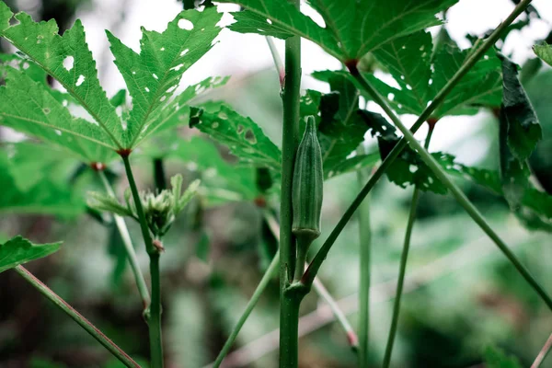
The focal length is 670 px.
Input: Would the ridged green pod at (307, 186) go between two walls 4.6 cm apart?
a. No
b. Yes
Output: b
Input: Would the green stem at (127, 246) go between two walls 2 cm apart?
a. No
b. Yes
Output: b
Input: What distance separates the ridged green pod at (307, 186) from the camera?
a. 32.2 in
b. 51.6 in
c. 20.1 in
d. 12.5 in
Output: c
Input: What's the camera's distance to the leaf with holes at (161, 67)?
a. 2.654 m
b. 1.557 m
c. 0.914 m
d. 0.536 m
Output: d
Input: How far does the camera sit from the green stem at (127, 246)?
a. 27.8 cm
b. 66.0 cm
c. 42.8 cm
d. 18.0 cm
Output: b
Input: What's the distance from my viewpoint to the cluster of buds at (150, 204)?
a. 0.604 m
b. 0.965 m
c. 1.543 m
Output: a
